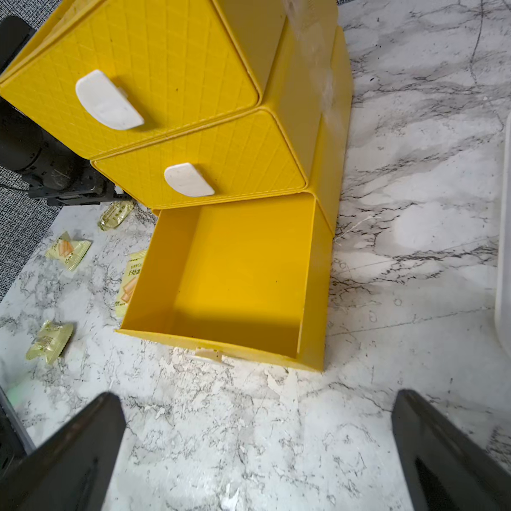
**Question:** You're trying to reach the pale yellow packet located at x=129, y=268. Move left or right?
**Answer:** left

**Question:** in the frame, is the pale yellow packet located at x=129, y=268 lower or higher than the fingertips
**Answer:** higher

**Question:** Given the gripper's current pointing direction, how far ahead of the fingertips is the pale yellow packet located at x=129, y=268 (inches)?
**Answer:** 11.7

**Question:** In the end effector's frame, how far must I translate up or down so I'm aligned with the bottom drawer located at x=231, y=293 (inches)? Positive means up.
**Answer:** -3.6

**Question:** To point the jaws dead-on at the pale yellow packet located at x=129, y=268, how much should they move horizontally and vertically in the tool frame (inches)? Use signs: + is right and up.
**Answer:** (-7.4, -4.9)

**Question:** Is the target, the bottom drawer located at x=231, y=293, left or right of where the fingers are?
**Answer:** left

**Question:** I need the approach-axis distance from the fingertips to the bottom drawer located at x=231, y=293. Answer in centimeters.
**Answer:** 19.4

